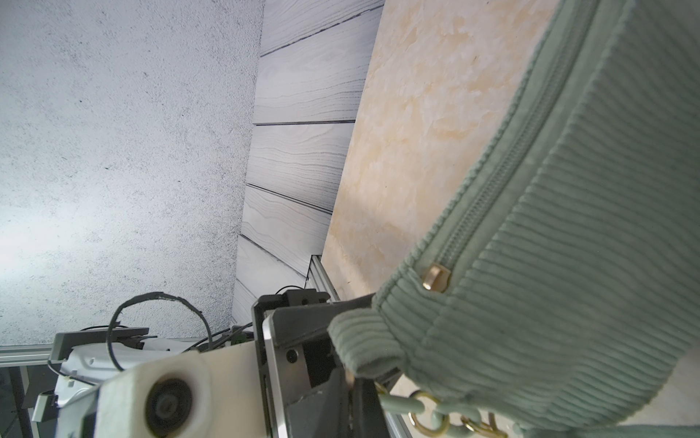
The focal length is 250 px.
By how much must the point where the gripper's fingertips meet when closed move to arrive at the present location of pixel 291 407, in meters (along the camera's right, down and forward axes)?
(-0.027, 0.026, 0.022)

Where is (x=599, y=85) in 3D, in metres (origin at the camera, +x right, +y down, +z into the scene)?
(0.074, -0.040, 0.071)

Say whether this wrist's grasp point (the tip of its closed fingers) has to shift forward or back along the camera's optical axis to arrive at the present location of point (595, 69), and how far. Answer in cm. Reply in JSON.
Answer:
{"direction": "back", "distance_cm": 2.4}

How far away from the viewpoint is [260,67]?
0.530 m

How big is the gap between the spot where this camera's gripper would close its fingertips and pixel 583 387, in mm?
98

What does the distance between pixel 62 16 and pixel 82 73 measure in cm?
7.4

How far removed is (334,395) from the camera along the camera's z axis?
7.6cm

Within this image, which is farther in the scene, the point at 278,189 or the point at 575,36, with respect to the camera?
the point at 278,189

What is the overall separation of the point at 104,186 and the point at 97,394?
2.030ft

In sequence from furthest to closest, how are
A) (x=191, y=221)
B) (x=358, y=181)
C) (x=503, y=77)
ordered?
(x=191, y=221), (x=358, y=181), (x=503, y=77)

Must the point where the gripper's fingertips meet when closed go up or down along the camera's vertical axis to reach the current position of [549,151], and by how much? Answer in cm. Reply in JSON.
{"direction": "up", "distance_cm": 7.5}

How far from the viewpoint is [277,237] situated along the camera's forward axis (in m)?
0.693

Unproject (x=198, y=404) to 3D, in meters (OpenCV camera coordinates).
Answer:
(-0.062, 0.067, 0.103)

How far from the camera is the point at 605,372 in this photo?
0.099m

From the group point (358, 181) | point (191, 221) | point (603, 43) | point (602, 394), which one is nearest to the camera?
point (603, 43)

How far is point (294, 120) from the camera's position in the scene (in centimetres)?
58.0

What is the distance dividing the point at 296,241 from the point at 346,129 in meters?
0.316

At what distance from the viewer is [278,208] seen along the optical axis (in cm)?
66.0

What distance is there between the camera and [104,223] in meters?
0.541

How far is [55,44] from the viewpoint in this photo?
41.1 centimetres

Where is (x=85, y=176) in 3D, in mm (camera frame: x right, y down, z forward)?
(-525, -109, 493)

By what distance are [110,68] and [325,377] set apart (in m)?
0.630

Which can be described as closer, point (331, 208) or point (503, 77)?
point (503, 77)

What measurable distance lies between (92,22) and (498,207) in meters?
0.671

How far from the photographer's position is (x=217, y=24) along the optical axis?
0.484m

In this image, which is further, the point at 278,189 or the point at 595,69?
the point at 278,189

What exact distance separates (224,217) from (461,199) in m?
0.669
